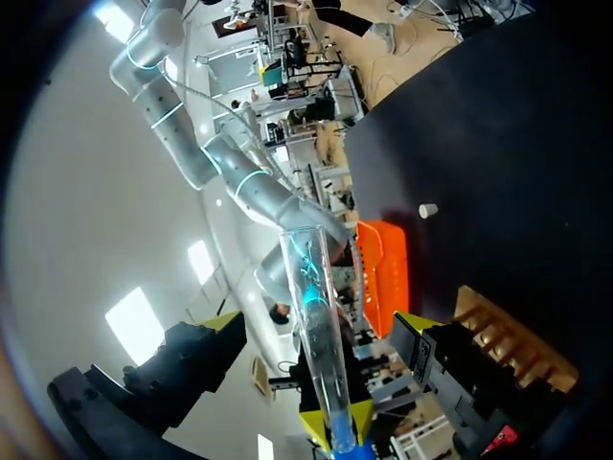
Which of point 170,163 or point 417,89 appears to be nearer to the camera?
point 417,89

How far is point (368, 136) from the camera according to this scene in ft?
1.444

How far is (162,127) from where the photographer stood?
1.049 feet

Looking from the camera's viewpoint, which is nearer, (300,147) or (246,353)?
(246,353)

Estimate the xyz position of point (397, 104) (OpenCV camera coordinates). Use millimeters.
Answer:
(143, -237, 279)

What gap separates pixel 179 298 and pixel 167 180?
1.649 metres

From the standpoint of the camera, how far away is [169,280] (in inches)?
76.12

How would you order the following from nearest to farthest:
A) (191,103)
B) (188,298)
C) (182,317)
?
(182,317) < (188,298) < (191,103)

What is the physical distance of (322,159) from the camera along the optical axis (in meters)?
4.432

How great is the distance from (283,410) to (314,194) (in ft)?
16.202

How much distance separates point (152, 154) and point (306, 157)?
364.0 cm

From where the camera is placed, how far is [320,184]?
1.654m

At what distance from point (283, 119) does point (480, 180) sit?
4.298 meters

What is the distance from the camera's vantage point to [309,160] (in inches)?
190.37

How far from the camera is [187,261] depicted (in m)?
2.476

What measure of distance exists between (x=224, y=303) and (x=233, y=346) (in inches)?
147.37

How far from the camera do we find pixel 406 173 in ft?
1.112

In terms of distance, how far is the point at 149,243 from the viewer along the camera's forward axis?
67.38 inches

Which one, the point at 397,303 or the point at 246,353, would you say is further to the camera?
the point at 246,353

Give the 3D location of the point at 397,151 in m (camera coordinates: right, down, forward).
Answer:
(0.156, -0.170, 0.346)

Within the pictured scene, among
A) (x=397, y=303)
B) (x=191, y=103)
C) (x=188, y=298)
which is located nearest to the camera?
(x=397, y=303)

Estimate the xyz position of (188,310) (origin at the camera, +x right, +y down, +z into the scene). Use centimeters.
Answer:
(-165.2, 90.4, 213.6)

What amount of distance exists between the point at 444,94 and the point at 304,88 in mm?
2970
